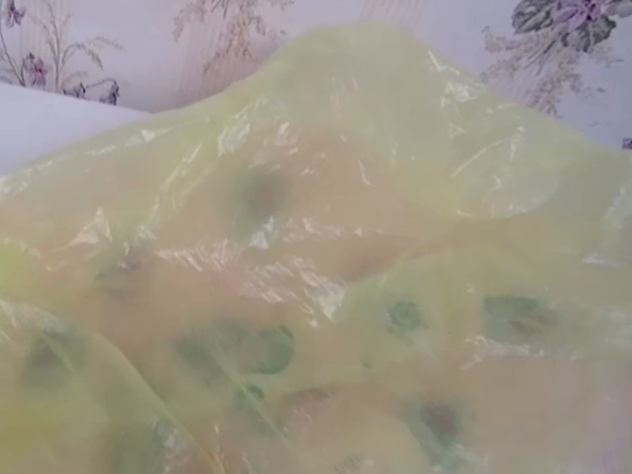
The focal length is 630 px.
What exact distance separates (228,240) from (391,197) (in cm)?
9.4

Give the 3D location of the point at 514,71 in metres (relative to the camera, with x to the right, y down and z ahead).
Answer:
(0.116, -0.099, 0.498)

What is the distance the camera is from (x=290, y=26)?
454 mm

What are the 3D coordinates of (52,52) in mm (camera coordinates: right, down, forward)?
(-187, -128, 438)

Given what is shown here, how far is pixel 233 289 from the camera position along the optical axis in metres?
0.353

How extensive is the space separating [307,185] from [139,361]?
0.139m

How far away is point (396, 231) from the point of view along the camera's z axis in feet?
1.297

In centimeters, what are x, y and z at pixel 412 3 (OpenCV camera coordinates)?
(5.1, -13.5, 45.6)

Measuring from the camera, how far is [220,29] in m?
0.447

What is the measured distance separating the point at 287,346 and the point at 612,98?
290 millimetres

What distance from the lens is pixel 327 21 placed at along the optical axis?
0.455 meters

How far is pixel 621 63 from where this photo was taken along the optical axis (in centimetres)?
50.6

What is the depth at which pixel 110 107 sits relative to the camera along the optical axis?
17.87 inches

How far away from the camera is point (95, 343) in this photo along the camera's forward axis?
28.4 centimetres

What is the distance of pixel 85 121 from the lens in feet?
1.434
